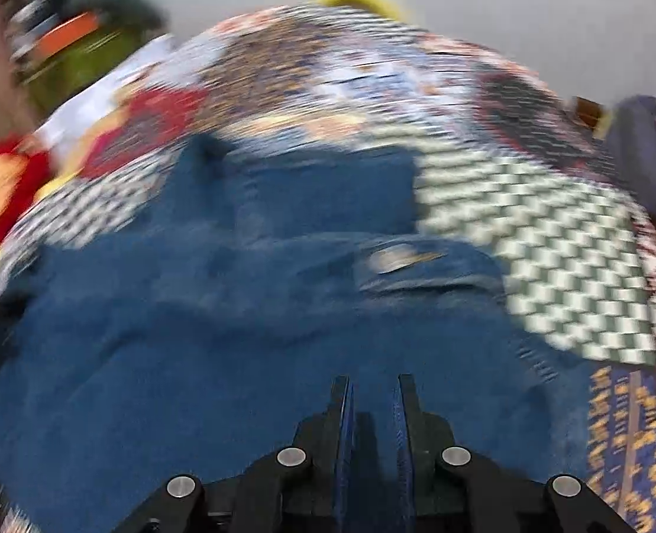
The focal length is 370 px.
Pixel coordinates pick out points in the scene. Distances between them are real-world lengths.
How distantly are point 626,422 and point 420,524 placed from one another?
0.655 ft

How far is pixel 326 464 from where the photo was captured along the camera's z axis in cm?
7.3

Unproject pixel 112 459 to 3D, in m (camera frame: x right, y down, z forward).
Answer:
(-0.123, 0.102, 0.154)

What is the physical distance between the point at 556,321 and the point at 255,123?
313 millimetres

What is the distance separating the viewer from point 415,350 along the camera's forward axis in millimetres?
184

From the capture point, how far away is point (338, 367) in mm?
185

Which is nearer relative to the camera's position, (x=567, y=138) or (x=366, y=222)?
(x=366, y=222)

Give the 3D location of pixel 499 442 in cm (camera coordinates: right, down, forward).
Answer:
(8.6, 9.0, 15.5)

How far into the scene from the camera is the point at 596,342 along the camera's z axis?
0.196 m

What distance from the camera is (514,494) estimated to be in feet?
0.186

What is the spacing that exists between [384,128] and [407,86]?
0.166 meters

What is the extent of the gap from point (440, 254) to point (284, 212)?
0.096m

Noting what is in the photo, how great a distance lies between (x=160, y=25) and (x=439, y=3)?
1.193 meters

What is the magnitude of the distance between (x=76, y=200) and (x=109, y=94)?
54.0cm

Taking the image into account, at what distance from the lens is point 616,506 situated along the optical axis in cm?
12.5

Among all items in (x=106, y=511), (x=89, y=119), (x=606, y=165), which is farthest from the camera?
(x=89, y=119)

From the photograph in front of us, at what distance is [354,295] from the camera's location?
0.203 m

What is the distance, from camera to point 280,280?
202 millimetres

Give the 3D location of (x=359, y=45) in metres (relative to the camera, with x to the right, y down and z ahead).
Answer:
(0.036, -0.329, 0.467)

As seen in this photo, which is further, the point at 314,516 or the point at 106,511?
the point at 106,511

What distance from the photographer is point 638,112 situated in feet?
2.729

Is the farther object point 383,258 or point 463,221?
point 463,221

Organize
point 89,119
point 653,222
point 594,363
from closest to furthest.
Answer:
point 594,363
point 89,119
point 653,222
